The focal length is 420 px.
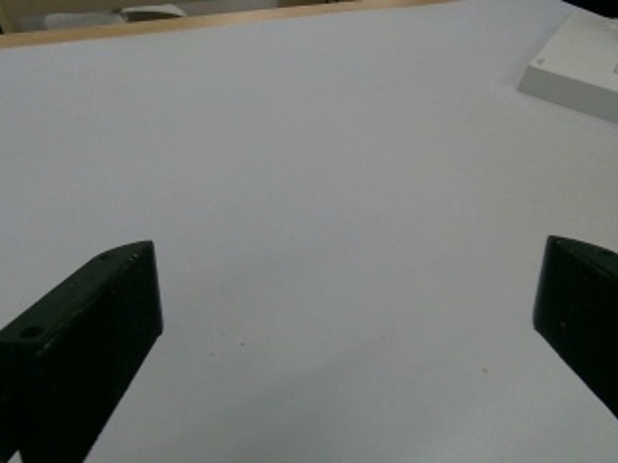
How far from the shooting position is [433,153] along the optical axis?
28.7cm

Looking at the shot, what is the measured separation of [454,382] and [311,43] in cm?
35.0

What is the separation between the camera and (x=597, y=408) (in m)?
0.164

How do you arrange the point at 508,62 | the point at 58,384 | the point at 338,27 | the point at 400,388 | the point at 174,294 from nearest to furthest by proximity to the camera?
the point at 58,384, the point at 400,388, the point at 174,294, the point at 508,62, the point at 338,27

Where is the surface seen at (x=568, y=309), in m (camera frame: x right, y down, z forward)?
(0.053, 0.016, 0.086)

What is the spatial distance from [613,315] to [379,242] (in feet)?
0.486

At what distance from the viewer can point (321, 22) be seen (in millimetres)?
458

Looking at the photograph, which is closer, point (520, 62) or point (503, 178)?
point (503, 178)

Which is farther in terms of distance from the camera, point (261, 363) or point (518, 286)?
point (518, 286)

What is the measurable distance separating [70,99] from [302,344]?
254 mm

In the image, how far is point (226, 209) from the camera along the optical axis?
0.753 feet

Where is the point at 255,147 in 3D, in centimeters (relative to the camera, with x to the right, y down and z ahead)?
(-3.5, -5.5, 27.5)

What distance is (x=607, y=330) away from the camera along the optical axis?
76 mm

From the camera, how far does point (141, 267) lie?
86mm

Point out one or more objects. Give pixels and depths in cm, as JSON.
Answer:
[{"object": "strip", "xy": [591, 64], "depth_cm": 36.9}]

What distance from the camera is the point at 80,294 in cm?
7.0

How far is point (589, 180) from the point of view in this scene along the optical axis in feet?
0.918

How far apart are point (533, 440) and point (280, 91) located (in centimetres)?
28.1
